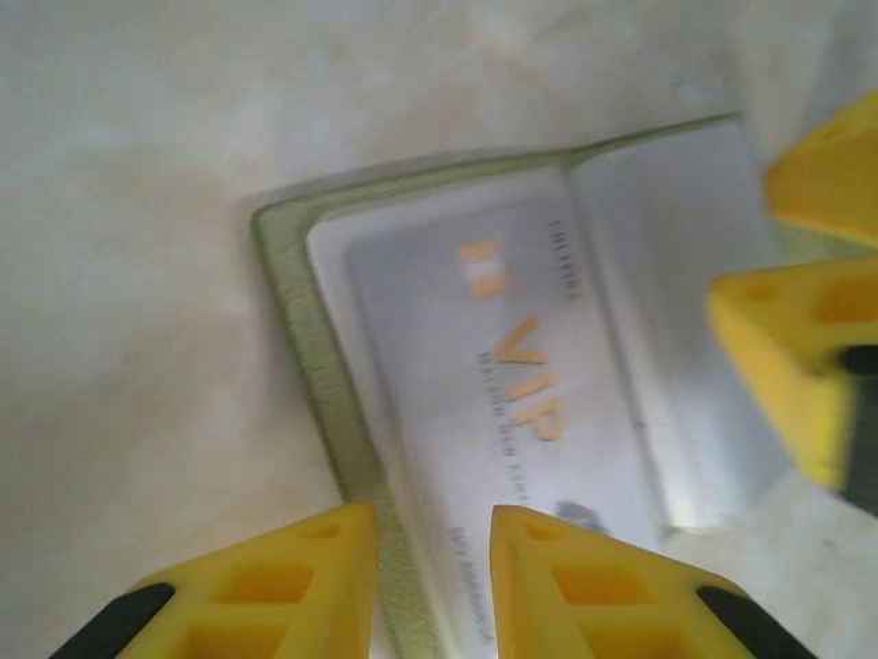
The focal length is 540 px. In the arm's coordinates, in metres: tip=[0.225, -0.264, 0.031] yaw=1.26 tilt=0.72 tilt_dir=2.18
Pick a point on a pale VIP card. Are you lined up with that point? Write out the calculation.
Pale VIP card: pixel (483, 309)
Spot straight below the gripper: (409, 518)
Error right in the image: about 0.015 m
Error up in the image: about 0.042 m
Image right, in the arm's axes = (cos(yaw), sin(yaw)) = (cos(1.26), sin(1.26)) = (0.306, 0.952)
Image up, in the arm's axes = (-sin(yaw), cos(yaw)) = (-0.952, 0.306)
Move = error right * image right + error up * image up = 0.015 * (0.306, 0.952) + 0.042 * (-0.952, 0.306) = (-0.035, 0.027) m
New position = tip + move = (0.225, -0.264) + (-0.035, 0.027) = (0.190, -0.237) m
Distance to move = sqrt((-0.035)^2 + 0.027^2) = 0.044 m
Lined up (within 0.02 m)? 0.044 >= 0.02, so no
